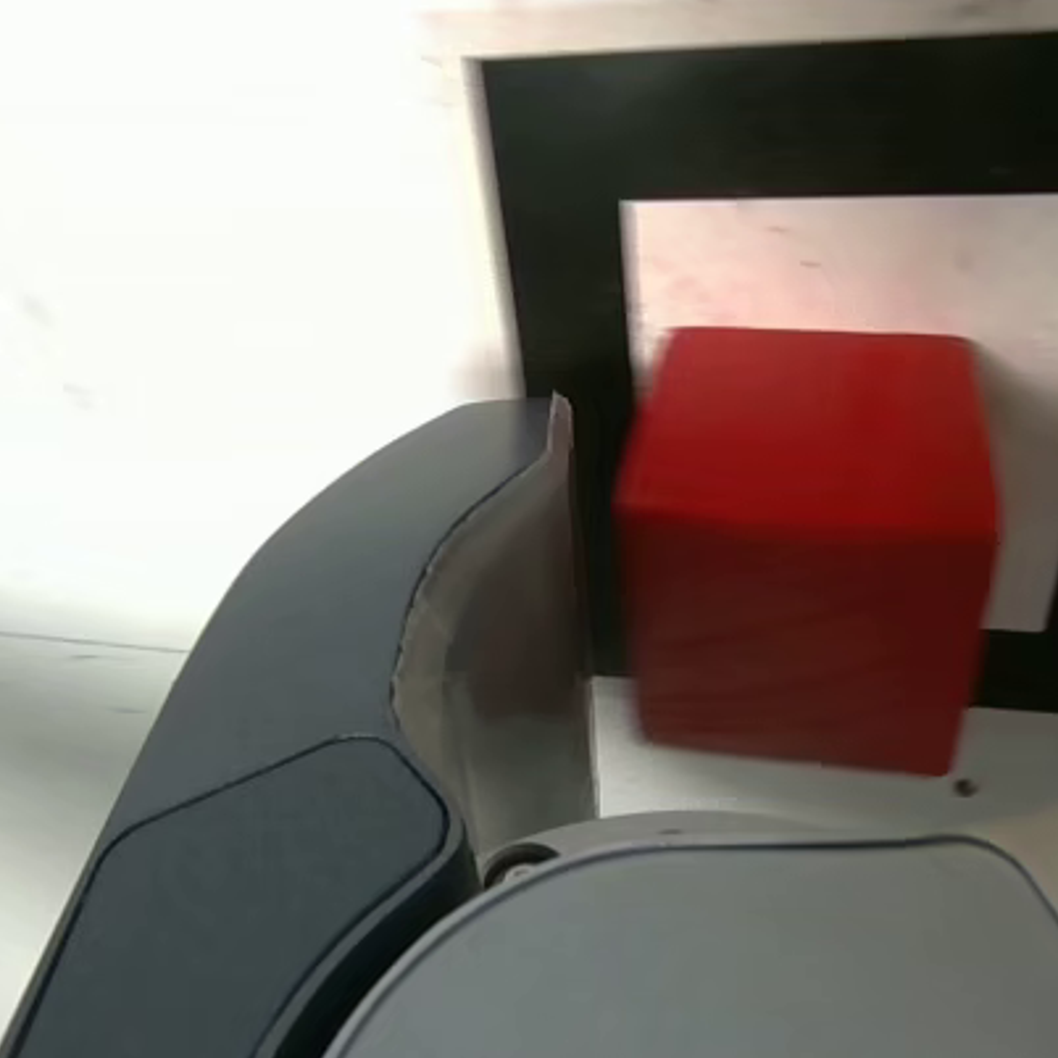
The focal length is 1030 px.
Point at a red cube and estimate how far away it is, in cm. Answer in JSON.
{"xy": [806, 540], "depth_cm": 10.9}
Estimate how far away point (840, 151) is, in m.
0.123
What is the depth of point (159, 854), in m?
0.069
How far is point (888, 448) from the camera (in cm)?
11.7
